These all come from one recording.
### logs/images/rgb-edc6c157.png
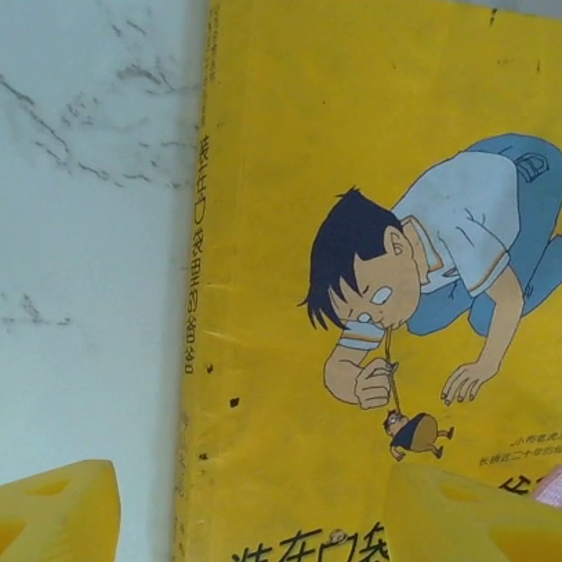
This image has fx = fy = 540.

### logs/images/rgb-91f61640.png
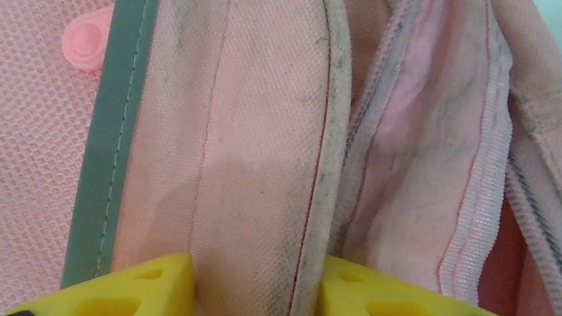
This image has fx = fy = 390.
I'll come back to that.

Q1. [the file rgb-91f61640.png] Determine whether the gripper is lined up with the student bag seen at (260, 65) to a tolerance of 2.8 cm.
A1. No.

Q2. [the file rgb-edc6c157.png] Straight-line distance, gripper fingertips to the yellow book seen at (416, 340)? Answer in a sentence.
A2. The distance separating the yellow book seen at (416, 340) from the fingertips is 7.7 cm.

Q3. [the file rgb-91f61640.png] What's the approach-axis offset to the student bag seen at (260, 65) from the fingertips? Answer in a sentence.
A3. The along-axis distance from the fingertips to the student bag seen at (260, 65) works out to 1.1 cm.

